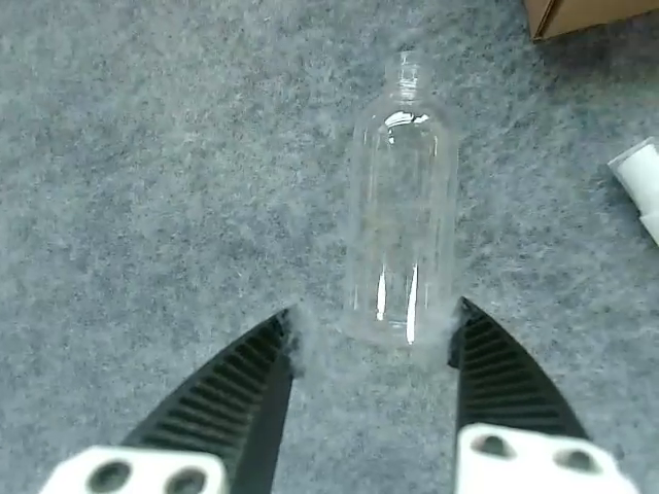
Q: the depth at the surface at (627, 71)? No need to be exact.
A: About 183 mm.
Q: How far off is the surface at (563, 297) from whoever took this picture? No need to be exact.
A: The surface at (563, 297) sits about 189 mm away.
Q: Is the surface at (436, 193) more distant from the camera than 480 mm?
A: no
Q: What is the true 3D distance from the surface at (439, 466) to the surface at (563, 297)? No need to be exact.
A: I'd say 89 mm.
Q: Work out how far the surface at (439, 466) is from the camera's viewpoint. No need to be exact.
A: That's 200 mm.
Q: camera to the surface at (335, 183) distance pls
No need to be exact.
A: Close to 208 mm.
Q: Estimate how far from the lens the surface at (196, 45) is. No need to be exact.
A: The depth is 222 mm.
